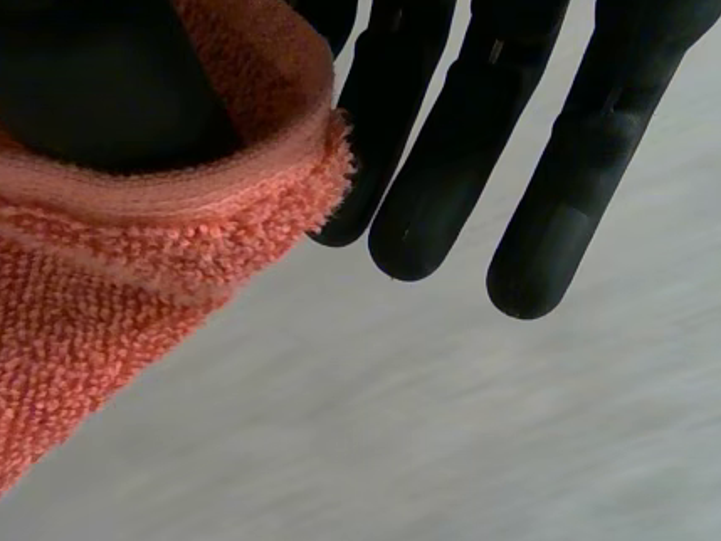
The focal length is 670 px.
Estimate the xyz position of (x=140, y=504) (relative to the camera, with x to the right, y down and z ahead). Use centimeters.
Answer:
(-19.2, 20.5, 55.9)

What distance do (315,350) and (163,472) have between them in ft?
0.556

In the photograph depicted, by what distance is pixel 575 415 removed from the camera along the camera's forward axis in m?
0.595

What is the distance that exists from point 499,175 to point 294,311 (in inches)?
8.27

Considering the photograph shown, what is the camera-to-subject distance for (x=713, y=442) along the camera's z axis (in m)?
0.611

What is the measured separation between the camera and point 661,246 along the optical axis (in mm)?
596

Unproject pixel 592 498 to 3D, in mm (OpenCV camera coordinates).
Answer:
(209, 206, 601)

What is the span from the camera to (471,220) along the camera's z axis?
57.5 centimetres

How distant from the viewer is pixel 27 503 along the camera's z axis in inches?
21.60

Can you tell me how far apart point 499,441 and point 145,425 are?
311 mm

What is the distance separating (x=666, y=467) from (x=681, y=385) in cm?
7.7

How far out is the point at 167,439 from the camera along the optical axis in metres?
0.559

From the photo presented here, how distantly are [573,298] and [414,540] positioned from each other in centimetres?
25.7

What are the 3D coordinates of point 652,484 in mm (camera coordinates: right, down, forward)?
(265, 195, 606)

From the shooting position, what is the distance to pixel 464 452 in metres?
0.586

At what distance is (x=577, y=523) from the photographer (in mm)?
601

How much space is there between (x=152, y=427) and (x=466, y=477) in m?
0.279

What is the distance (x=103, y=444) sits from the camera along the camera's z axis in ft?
1.814
